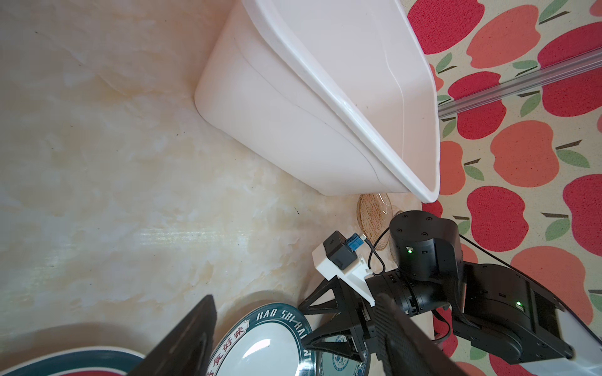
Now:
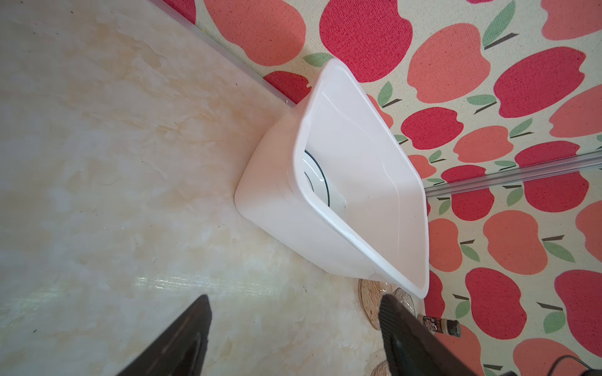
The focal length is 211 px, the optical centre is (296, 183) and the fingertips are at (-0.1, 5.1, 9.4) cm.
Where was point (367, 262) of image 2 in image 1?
[367, 160]
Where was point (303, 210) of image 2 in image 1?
[278, 75]
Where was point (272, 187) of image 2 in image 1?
[231, 50]
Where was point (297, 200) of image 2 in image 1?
[266, 52]
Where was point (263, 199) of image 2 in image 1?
[222, 78]
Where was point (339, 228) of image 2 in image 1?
[325, 87]
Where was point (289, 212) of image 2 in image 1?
[261, 89]
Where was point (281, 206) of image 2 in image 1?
[250, 82]
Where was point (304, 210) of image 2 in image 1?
[278, 73]
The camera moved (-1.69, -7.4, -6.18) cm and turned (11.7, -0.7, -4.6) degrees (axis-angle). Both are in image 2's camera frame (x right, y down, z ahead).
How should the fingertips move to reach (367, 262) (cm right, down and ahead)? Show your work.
Same point in image 1: (367, 160)
Lens distortion: small, but non-square pixels can throw off triangulation
Estimated depth ≈ 29.3 cm
Right of the camera ≈ 9.9 cm
Down from the camera ≈ 10.3 cm
Offset = (right, down, depth) − fingertips = (9.9, 10.3, 29.3) − (-0.1, 5.1, 9.4) = (10.0, 5.2, 19.9) cm
Would the fingertips close on that exact spot? no
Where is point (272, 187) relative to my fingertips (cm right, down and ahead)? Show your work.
Same point in image 1: (231, 50)
Lens distortion: small
With the camera's turn undone = (231, 50) rotated by (-11.7, 0.7, 4.6) degrees = (248, 100)
Shift in y = 100 − 187 = -87 px
Pixels from centre = 100 − 183 = -83 px
Depth = (focal length × move down − pixels from centre × move ahead) / shift = (211 × (-7.4) − (-83) × (-6.18)) / (-87) = (-1561.4 − 512.94) / (-87) = -2074.34 / (-87) = 23.8 cm
Right of the camera = (x − centre x) × depth / focal length = (272 − 296) × 23.8 / 211 = -2.7 cm
Down from the camera = (y − centre y) × depth / focal length = (187 − 183) × 23.8 / 211 = 0.5 cm
Offset = (right, down, depth) − fingertips = (-2.7, 0.5, 23.8) − (-0.1, 5.1, 9.4) = (-2.6, -4.6, 14.4) cm
Would the fingertips close on that exact spot? no
